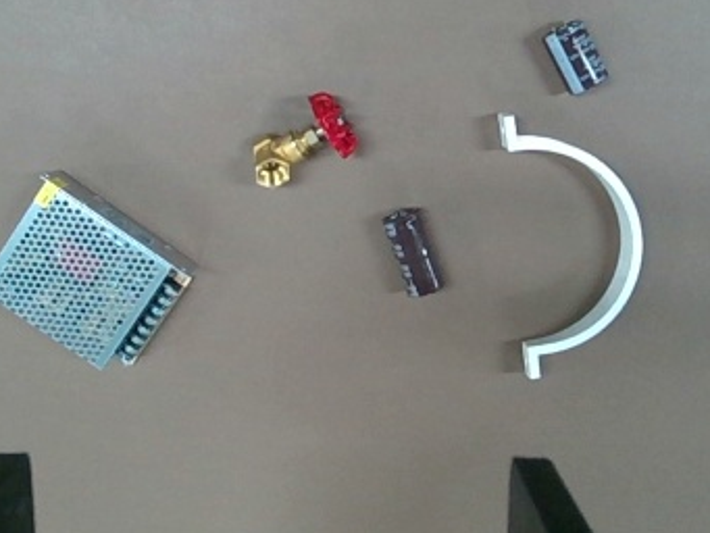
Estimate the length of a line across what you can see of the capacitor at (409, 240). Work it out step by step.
Real size: about 6.7 cm
Edge pixels: (399, 208), (426, 293)
Apparent size = sqrt((426 - 399)^2 + (293 - 208)^2) = 89 px
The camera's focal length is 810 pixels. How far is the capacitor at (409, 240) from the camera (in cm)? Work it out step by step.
Depth = focal length * real size / apparent size = 810 * 6.7 / 89 = 61.0 cm
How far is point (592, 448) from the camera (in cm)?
63.7
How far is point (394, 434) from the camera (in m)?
0.64
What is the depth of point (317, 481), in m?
0.65
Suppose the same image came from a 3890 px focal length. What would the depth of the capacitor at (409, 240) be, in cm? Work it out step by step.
Depth = focal length * real size / apparent size = 3890 * 6.7 / 89 = 292.8 cm
